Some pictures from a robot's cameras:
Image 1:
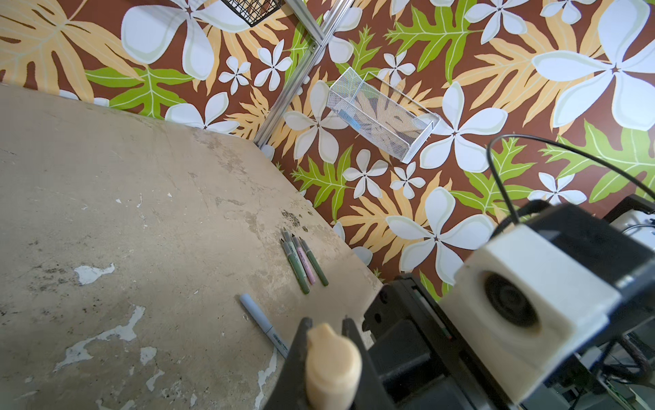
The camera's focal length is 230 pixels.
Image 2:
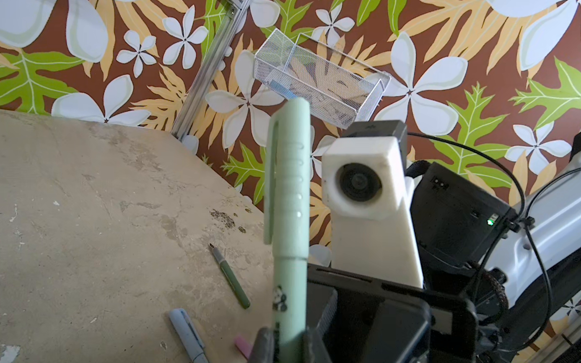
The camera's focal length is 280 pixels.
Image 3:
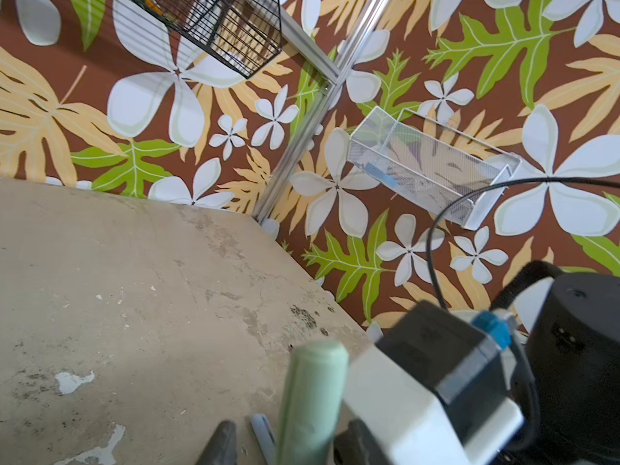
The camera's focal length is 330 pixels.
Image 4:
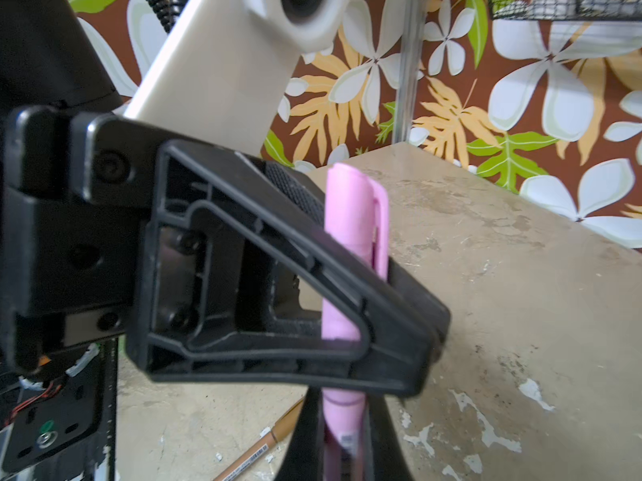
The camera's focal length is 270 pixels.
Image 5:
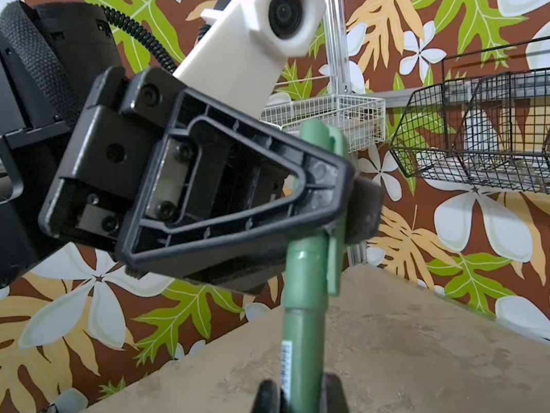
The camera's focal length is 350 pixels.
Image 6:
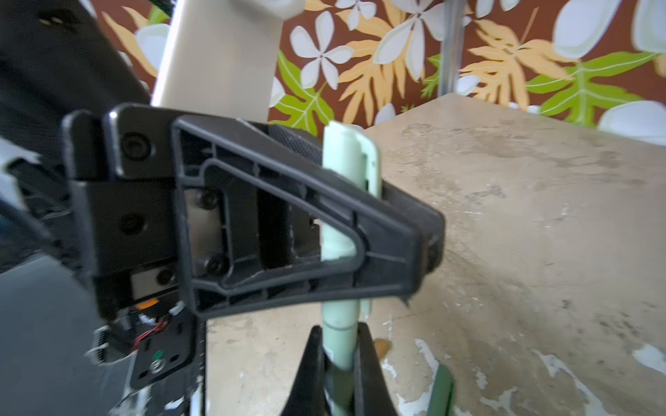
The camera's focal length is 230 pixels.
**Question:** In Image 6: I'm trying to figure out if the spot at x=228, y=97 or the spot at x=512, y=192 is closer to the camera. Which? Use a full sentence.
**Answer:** In the comparison between the spot at x=228, y=97 and the spot at x=512, y=192, the closer to the camera is the spot at x=228, y=97.

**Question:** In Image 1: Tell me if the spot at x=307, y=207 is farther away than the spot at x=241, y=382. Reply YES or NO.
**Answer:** YES

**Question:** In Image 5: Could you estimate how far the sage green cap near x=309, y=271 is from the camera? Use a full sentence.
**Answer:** Along the camera's viewing axis, the sage green cap near x=309, y=271 is 94 mm out.

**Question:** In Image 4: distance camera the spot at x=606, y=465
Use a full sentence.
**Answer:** The z-distance from the camera to the spot at x=606, y=465 is 221 mm.

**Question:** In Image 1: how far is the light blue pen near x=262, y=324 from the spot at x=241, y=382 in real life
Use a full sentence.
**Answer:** The distance from the spot at x=241, y=382 to the light blue pen near x=262, y=324 is 68 mm.

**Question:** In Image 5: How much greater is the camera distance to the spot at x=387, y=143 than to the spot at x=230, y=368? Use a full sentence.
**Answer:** The depth of the spot at x=387, y=143 minus the depth of the spot at x=230, y=368 comes out to 138 mm.

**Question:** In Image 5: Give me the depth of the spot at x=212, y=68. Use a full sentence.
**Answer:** The camera sees the spot at x=212, y=68 at a depth of 164 mm.

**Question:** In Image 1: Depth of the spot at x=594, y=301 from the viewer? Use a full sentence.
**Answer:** Judging by eye, the spot at x=594, y=301 is 62 mm from the camera.

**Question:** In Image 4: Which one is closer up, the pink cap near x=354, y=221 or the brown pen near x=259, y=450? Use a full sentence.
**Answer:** Looking at the pink cap near x=354, y=221 and the brown pen near x=259, y=450, the camera sits closer to the pink cap.

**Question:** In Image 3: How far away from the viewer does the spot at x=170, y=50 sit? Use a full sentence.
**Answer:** The camera sees the spot at x=170, y=50 at a depth of 545 mm.

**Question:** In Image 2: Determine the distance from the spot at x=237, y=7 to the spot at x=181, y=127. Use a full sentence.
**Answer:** The estimated distance from the spot at x=181, y=127 to the spot at x=237, y=7 is 351 mm.

